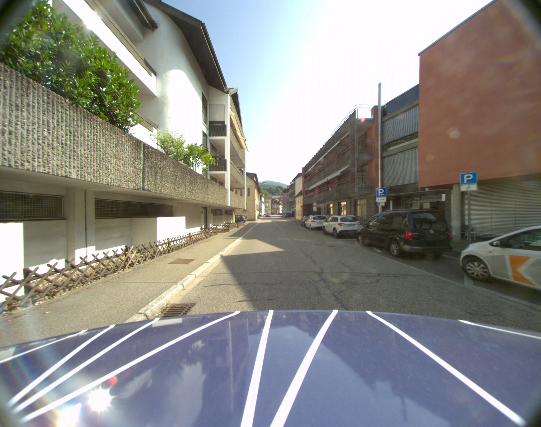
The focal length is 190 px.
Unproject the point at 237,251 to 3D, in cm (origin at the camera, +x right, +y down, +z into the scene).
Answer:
(-157, 167, 881)

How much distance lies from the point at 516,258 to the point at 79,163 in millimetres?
8580

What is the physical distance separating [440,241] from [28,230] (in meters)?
11.2

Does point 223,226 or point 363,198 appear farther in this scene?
point 223,226

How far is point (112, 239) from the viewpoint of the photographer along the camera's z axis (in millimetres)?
6229

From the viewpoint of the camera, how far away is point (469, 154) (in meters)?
8.75

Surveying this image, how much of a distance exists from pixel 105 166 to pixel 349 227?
12262mm

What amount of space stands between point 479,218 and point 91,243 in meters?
17.2

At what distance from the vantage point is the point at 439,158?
9.84 m

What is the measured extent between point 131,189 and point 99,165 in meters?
0.91

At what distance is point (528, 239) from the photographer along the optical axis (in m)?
3.74

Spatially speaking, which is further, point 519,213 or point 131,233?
point 519,213

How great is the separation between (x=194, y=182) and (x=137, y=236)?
3.15 meters

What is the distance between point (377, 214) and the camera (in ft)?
52.1

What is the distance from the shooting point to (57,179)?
3102 millimetres

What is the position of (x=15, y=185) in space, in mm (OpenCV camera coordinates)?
(-4266, -506, 3165)

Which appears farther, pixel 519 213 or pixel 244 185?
pixel 244 185

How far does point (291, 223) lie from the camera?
101ft

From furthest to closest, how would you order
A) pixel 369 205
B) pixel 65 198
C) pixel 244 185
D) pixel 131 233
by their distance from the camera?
pixel 244 185 → pixel 369 205 → pixel 131 233 → pixel 65 198

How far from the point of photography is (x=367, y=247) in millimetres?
10059

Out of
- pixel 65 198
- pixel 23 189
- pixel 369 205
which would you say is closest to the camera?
pixel 23 189

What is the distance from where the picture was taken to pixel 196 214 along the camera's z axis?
1255 centimetres

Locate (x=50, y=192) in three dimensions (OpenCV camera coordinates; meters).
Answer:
(-5.01, -0.53, 4.31)
